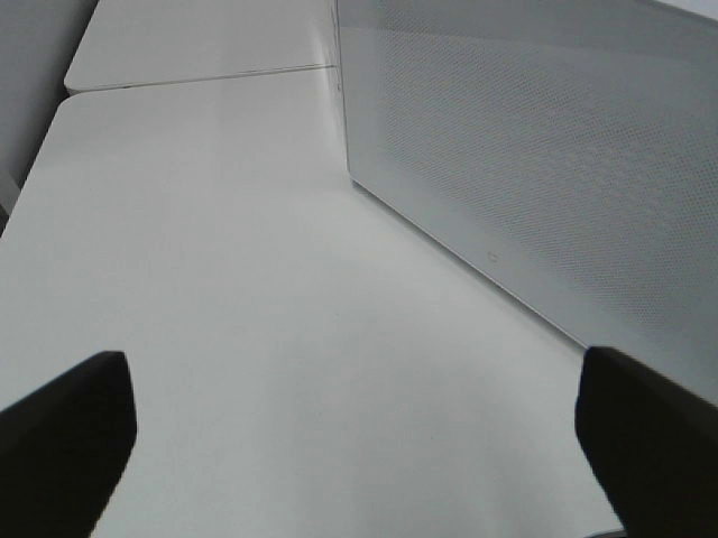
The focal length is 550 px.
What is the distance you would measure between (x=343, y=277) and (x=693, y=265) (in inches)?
9.66

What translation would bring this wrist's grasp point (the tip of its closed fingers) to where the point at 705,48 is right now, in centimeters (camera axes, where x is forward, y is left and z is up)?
(10.2, -13.9, 11.0)

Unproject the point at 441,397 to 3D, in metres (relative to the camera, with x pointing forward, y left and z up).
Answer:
(0.373, -0.057, -0.103)

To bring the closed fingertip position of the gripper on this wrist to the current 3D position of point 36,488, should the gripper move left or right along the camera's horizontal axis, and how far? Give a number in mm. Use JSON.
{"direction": "left", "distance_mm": 49}

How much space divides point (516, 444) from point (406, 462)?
7.0 cm

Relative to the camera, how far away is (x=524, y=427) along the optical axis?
355 millimetres

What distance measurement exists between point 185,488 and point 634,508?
1.018 feet

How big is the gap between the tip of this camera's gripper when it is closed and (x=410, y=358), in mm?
279

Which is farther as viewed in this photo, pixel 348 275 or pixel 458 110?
pixel 348 275

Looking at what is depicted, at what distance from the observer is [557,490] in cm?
32.9

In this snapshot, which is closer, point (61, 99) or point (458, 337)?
point (458, 337)

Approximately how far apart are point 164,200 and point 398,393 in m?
0.294

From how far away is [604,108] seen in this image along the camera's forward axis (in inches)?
10.71

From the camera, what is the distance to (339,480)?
0.343 metres

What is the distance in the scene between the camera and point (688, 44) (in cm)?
22.7

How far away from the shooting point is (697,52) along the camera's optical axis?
0.226 metres

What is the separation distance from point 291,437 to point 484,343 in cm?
14.8

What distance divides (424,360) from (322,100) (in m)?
0.334

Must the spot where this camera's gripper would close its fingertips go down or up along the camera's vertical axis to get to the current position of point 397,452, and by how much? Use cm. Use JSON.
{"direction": "down", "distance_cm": 10.0}

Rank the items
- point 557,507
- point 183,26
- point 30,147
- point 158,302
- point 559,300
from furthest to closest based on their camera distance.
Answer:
point 183,26, point 30,147, point 158,302, point 559,300, point 557,507

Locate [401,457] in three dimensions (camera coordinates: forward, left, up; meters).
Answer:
(0.349, -0.028, -0.134)

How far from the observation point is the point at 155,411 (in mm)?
384

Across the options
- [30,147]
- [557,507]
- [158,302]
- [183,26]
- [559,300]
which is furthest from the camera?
[183,26]

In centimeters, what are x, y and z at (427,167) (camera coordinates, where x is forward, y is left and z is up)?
(41.1, -5.3, 5.7)

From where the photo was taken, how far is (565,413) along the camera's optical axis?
1.176ft

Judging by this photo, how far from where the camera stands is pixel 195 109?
2.019 ft

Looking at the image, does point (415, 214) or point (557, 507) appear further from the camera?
point (415, 214)
